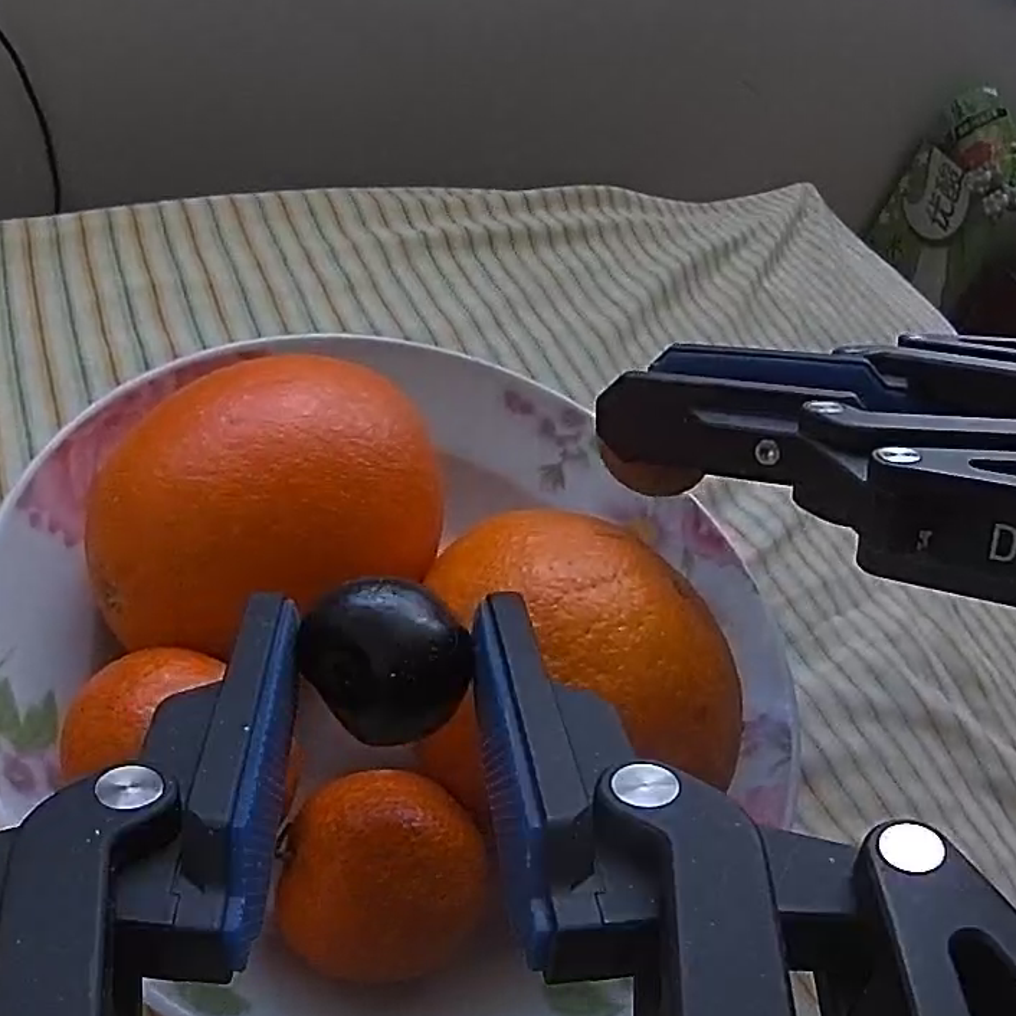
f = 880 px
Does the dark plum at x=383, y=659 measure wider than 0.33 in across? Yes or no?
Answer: Yes
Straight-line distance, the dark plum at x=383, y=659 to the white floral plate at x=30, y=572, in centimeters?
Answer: 8.9
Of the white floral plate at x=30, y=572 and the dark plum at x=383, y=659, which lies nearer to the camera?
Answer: dark plum
